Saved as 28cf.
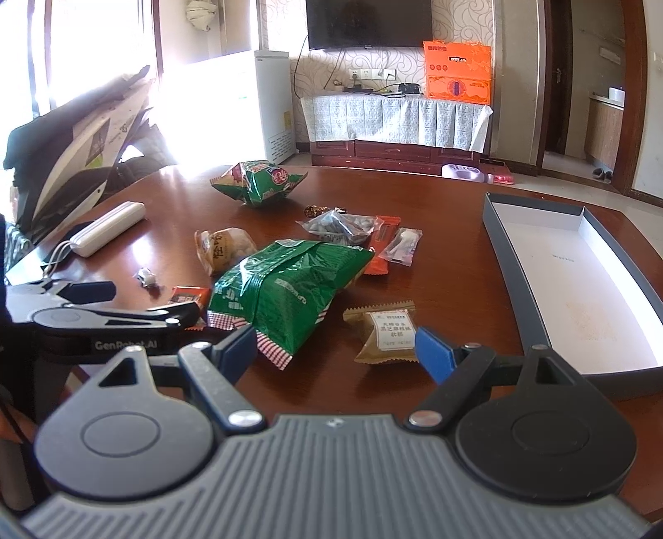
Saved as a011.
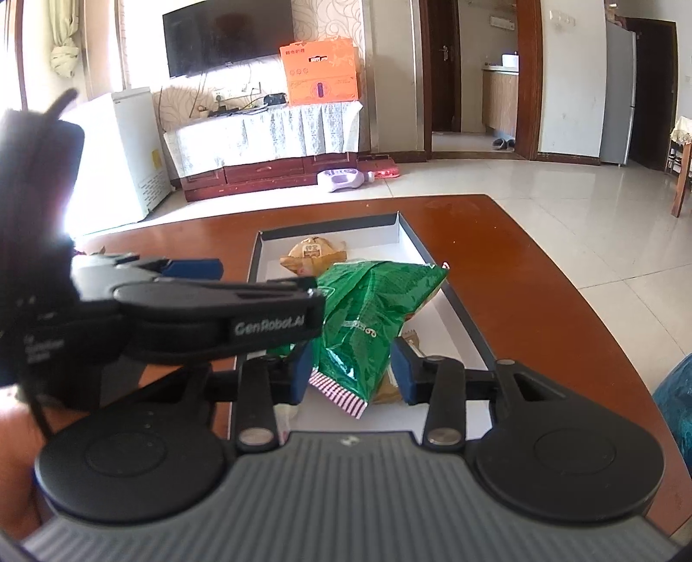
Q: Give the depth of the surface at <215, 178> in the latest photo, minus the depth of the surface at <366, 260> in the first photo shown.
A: 1636 millimeters
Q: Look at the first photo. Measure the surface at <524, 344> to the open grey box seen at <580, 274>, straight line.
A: approximately 159 millimeters
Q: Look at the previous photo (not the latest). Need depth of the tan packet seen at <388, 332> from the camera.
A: approximately 208 millimeters
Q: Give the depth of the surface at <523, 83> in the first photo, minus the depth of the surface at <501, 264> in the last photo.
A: 1332 millimeters
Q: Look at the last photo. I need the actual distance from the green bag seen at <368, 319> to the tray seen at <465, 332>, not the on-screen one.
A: approximately 85 millimeters
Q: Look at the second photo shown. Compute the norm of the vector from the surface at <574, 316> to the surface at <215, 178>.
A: approximately 2086 millimeters
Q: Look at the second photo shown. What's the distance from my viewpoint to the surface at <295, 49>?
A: approximately 1476 millimeters
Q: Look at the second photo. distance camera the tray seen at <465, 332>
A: approximately 232 millimeters
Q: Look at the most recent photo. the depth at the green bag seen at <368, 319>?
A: approximately 201 millimeters
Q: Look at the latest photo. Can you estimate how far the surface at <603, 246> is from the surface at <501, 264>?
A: approximately 1336 millimeters
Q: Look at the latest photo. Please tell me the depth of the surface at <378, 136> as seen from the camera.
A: approximately 2203 millimeters
